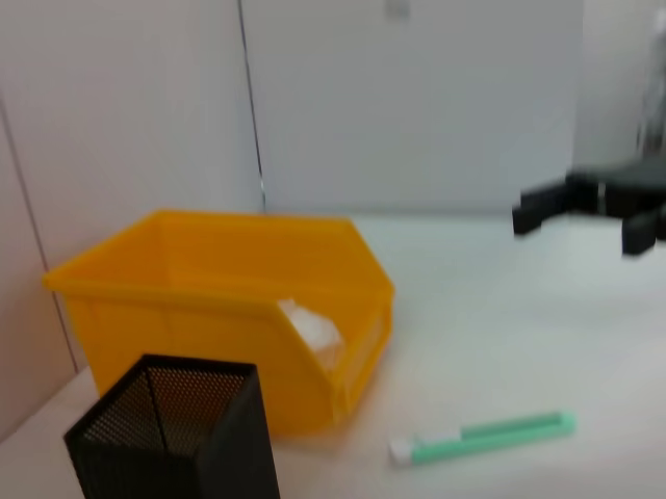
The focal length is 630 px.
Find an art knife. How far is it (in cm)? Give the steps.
Position in the image: (483, 438)
Opposite edges: (390, 455), (575, 423)
Size in the image = √((575 − 390)² + (455 − 423)²) = 188 px
True size ≈ 12.6 cm
Depth = focal length × true size / size in the image = 630 × 12.6 / 188 = 42.2 cm
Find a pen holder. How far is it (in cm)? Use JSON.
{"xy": [178, 430], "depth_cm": 37.5}
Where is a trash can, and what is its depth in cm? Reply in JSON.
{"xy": [219, 301], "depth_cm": 39.5}
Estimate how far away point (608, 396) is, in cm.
45.3
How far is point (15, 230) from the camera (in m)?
0.478
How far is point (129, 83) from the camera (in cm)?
59.6
